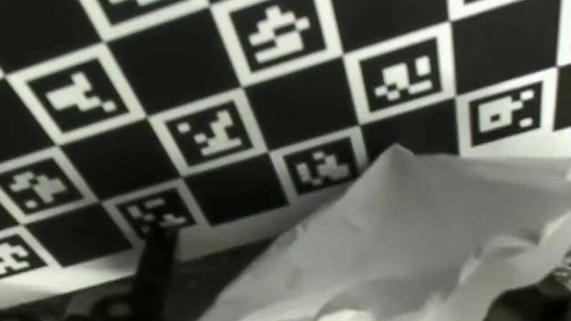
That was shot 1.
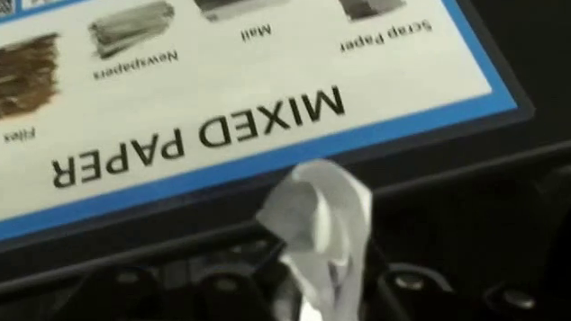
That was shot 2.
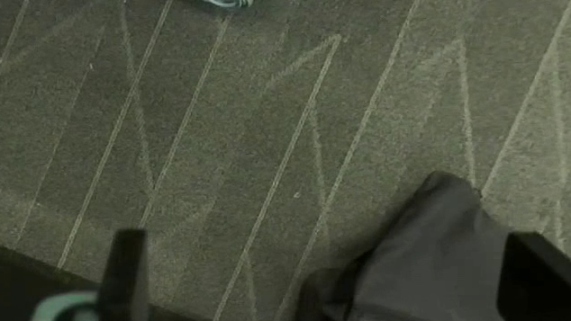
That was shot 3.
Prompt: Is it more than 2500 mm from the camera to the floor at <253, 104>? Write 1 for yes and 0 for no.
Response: 0

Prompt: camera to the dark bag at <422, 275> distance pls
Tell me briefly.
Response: About 1175 mm from the camera.

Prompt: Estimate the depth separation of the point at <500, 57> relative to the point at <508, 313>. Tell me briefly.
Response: The point at <500, 57> sits 1135 mm further back.

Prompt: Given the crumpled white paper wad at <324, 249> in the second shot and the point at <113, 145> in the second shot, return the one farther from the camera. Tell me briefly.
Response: The point at <113, 145> in the second shot is the more distant one.

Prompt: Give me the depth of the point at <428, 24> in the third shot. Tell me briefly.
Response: Looks like 1270 mm.

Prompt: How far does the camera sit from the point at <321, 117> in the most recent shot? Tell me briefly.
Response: Looks like 1241 mm.

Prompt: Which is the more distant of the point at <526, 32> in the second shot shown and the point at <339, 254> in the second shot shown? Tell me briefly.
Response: The point at <526, 32> in the second shot shown, I'd say.

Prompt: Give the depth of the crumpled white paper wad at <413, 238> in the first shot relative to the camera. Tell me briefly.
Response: About 145 mm from the camera.

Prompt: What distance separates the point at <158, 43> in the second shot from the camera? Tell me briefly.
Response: Looks like 371 mm.

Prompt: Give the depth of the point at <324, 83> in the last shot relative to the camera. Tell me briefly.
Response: Maybe 1238 mm.

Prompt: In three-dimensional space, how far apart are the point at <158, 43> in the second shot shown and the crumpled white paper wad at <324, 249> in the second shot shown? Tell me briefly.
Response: Estimated: 254 mm.

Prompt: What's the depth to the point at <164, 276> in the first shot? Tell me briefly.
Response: It's roughly 135 mm from the lens.

